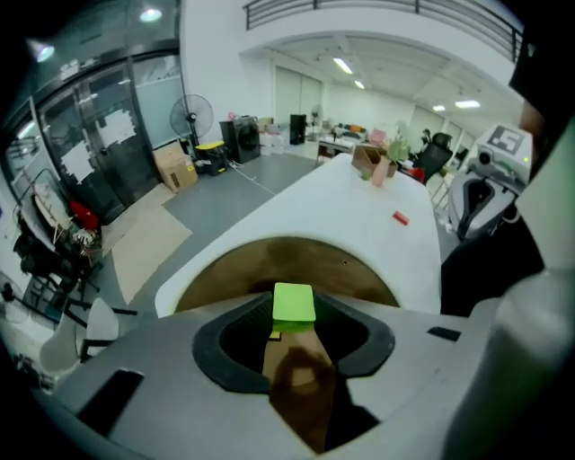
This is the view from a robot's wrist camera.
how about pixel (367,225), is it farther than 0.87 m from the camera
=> no
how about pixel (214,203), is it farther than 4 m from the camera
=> no
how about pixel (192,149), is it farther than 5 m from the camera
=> no
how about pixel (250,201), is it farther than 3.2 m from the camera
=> no
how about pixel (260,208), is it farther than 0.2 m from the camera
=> yes
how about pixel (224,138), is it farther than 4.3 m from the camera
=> no
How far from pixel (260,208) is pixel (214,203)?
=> 1.53 m
